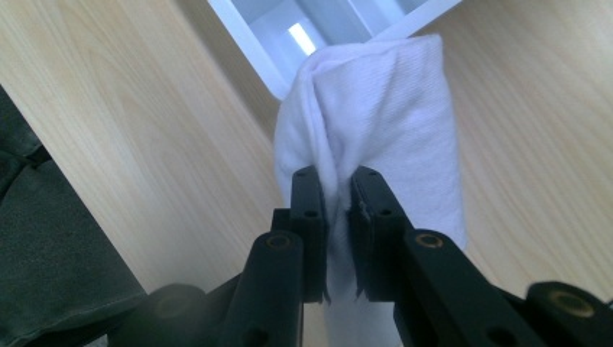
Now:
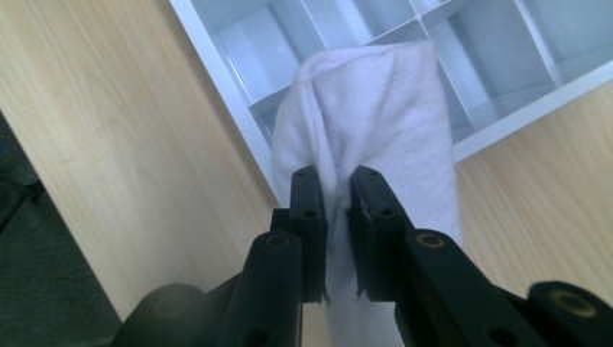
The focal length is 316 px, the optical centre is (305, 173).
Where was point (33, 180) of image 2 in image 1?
[32, 149]
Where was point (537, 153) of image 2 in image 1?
[544, 38]
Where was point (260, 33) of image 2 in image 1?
out of view
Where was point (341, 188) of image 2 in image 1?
moved
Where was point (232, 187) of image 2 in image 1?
[220, 106]
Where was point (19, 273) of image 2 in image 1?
[23, 233]
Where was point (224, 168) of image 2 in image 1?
[210, 87]
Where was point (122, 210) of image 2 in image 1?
[111, 142]
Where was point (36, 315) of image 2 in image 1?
[44, 273]
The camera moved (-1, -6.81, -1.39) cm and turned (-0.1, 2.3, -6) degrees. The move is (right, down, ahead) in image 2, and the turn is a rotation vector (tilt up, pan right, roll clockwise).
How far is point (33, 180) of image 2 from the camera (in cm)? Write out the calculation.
Match in image 1: (32, 149)
Lens distortion: small
Without the rotation = (32, 149) rotated by (0.1, -2.3, 6) degrees = (13, 117)
Parallax in y = 117 - 180 = -63 px
Pixels from centre = 117 - 173 = -56 px
Depth = (focal length · move down - pixels from centre · move ahead) / parallax = (316 · (-6.81) - (-56) · (-1.39)) / (-63) = (-2151.96 - 77.84) / (-63) = -2229.8 / (-63) = 35.4 cm
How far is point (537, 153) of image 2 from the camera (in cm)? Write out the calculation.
Match in image 1: (544, 38)
Lens distortion: small
Without the rotation = (544, 38) rotated by (0.1, -2.3, 6) degrees = (537, 66)
Parallax in y = 66 - 153 = -87 px
Pixels from centre = 66 - 173 = -107 px
Depth = (focal length · move down - pixels from centre · move ahead) / parallax = (316 · (-6.81) - (-107) · (-1.39)) / (-87) = (-2151.96 - 148.73) / (-87) = -2300.69 / (-87) = 26.4 cm
